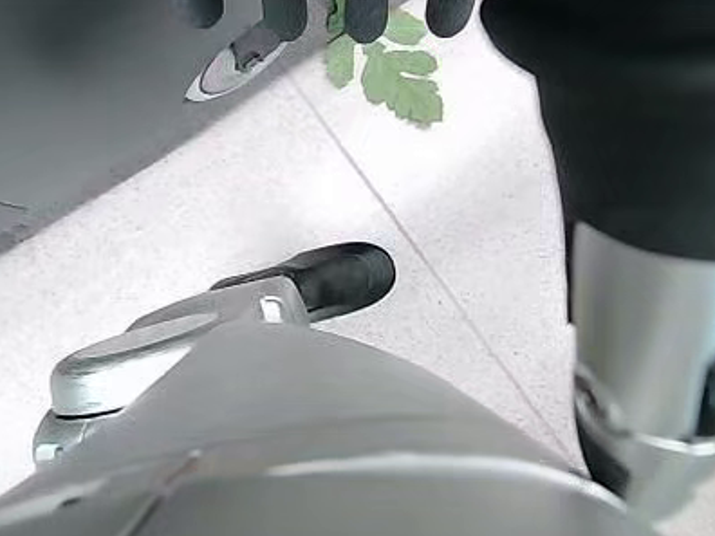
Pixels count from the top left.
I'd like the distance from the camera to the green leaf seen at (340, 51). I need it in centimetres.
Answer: 64.0
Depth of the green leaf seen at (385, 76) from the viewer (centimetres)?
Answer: 63.6
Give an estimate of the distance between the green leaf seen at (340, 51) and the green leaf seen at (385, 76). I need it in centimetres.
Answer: 5.9
